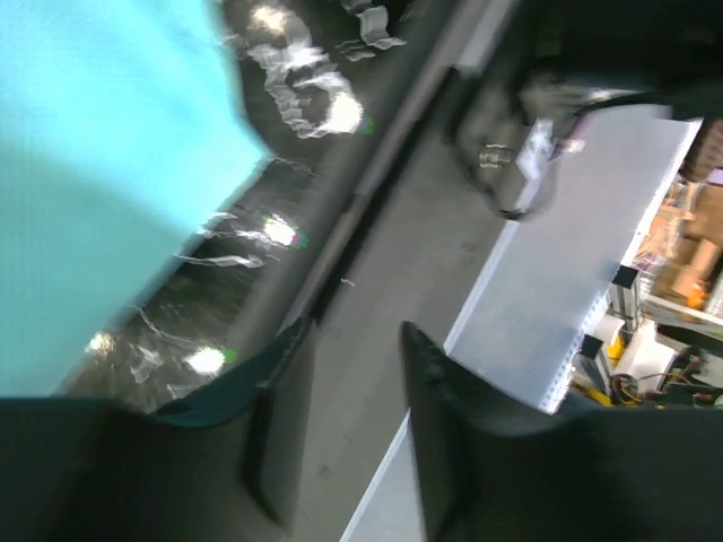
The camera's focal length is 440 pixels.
**Question:** Is the turquoise t-shirt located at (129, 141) located at the right of the gripper, in this picture?
[1] No
[2] Yes
**Answer:** 1

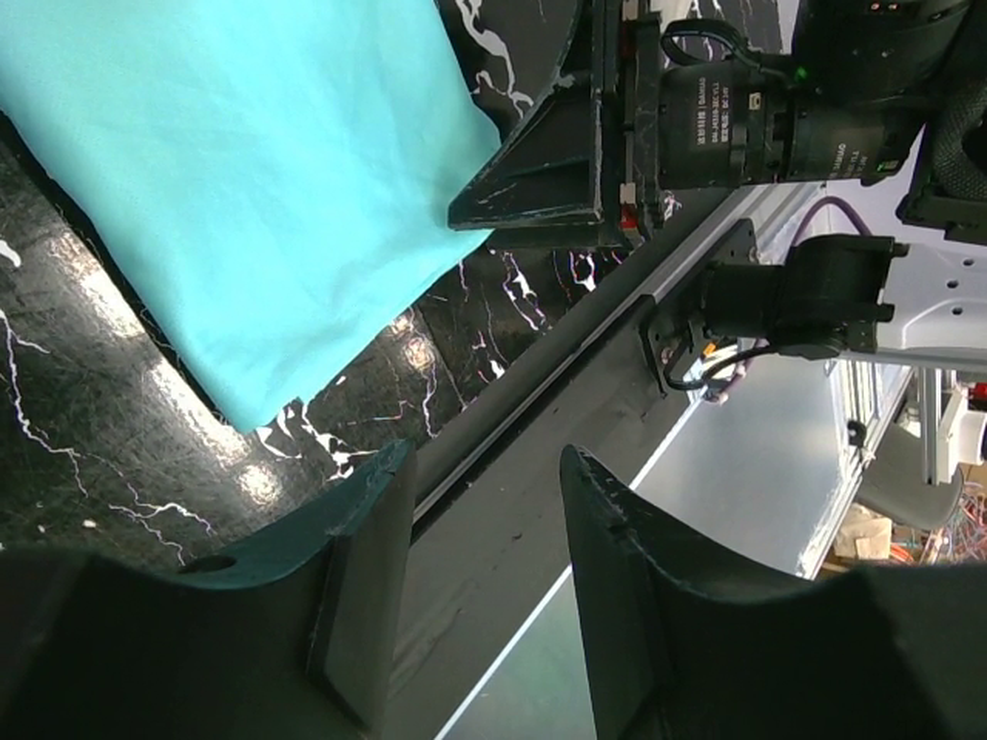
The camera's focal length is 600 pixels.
**Question:** Is the turquoise cloth t-shirt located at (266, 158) located at the right of the gripper, in this picture?
[1] Yes
[2] No
**Answer:** 2

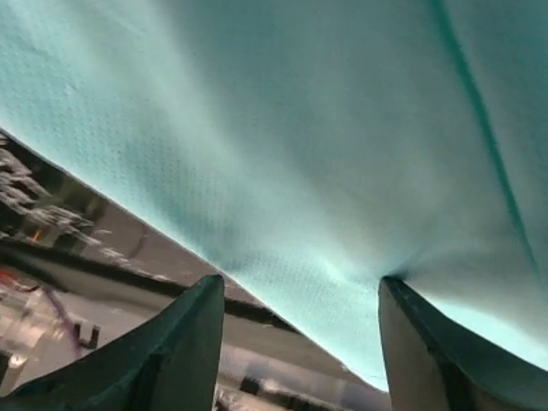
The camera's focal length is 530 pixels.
**Question:** Is the cloth located at (455, 88) located at the right of the gripper, in this picture?
[1] Yes
[2] No
**Answer:** 1

